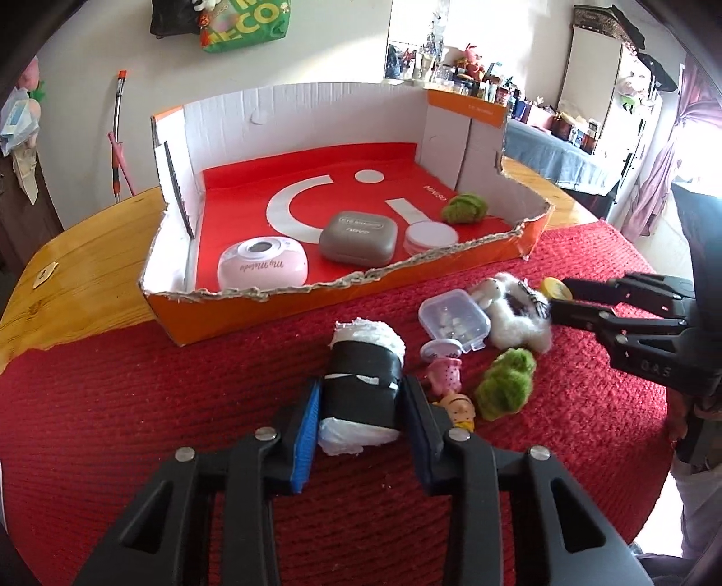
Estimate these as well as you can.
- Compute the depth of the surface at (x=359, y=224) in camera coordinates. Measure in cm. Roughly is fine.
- 18 cm
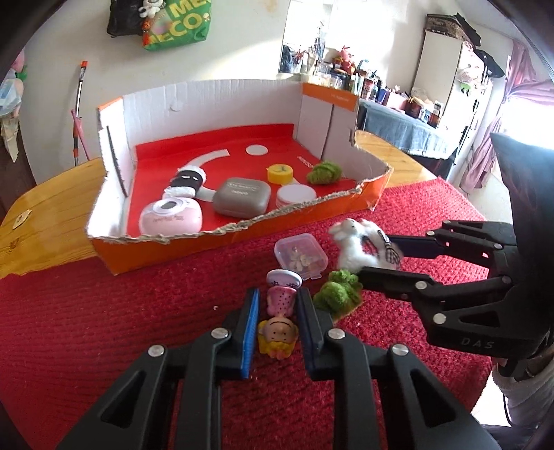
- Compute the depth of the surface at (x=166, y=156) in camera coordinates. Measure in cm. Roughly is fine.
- 26 cm
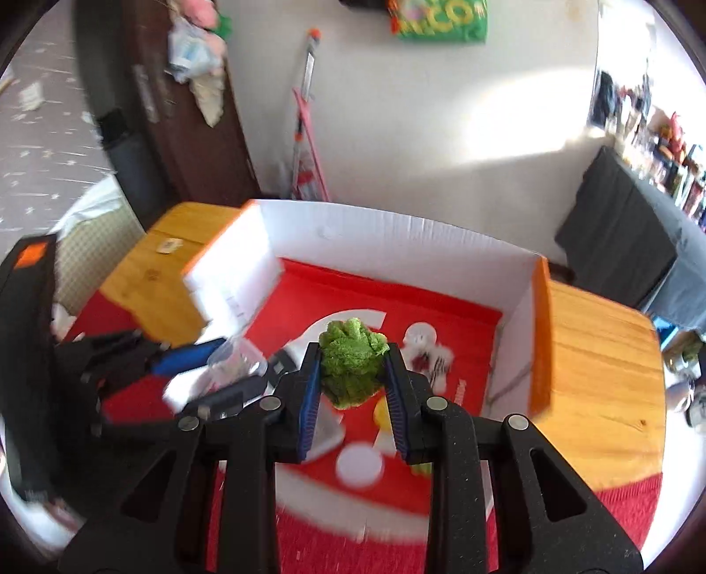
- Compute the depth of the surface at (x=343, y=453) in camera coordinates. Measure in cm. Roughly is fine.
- 19 cm
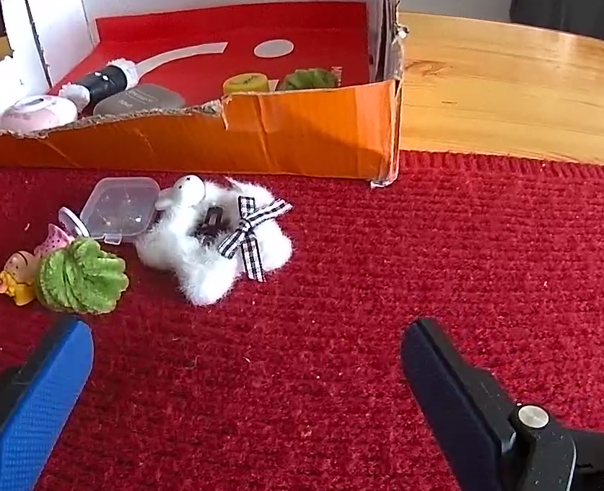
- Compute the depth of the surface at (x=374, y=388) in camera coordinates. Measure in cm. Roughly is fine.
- 14 cm
